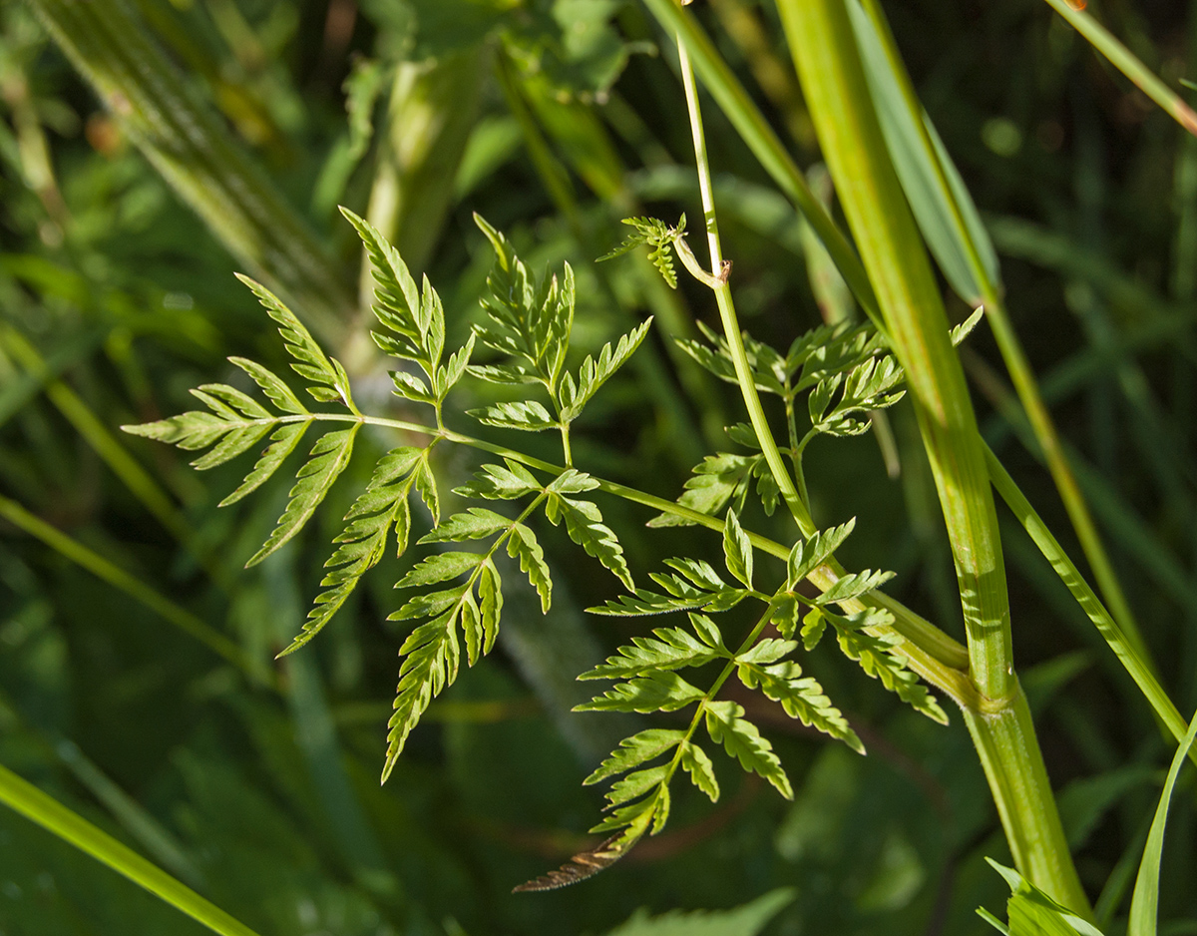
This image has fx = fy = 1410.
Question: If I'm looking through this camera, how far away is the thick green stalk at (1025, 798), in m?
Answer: 0.295 m.

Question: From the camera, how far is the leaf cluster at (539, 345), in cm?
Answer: It's 29.0 cm away.

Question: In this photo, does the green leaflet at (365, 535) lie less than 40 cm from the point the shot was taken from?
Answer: yes

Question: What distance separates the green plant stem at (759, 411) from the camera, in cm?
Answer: It's roughly 26.5 cm from the lens.

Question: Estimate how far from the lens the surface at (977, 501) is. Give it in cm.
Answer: Its depth is about 27.0 cm.

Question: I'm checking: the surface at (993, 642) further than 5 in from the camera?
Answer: yes

